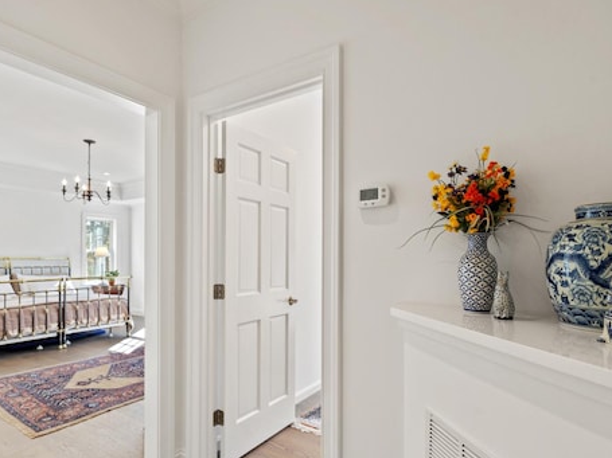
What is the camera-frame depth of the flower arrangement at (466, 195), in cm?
115.6
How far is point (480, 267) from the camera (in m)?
1.15
